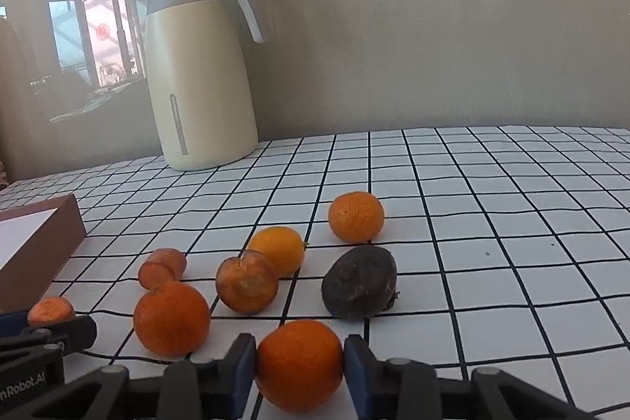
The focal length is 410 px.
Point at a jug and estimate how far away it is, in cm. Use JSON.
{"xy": [196, 69], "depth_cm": 45.1}
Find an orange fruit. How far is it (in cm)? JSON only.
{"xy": [299, 361], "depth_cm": 12.7}
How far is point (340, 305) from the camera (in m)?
0.21
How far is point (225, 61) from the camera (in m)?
0.46
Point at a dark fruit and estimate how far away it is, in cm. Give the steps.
Location: (360, 282)
Opposite edges: (322, 285), (395, 278)
Size in pixels = sqrt((395 - 322)**2 + (285 - 278)**2) = 73 px
Physical size ~ 4.0 cm
Depth = focal length * physical size / size in pixels = 410 * 4.0 / 73 = 22.5 cm
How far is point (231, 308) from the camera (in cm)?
23.2
